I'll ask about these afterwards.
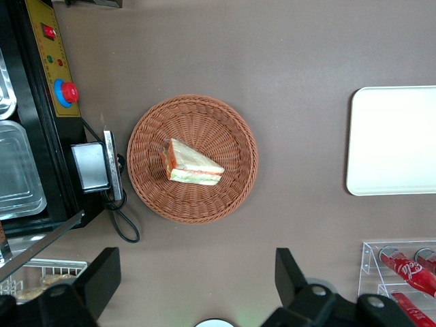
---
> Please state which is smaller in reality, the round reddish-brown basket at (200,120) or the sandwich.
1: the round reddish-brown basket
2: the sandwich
2
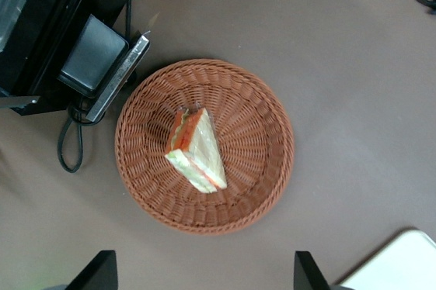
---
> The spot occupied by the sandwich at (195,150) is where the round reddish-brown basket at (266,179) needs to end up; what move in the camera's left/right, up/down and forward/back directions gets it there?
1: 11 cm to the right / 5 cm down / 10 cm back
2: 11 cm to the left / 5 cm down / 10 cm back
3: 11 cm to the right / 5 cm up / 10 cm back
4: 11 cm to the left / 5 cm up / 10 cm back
4
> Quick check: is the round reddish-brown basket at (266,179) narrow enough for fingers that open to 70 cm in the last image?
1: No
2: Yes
2
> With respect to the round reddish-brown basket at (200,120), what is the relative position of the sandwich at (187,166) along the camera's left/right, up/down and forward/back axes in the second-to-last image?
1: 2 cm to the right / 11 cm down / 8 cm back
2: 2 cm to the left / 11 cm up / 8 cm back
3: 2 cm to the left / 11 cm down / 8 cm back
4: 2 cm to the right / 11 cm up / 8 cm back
3
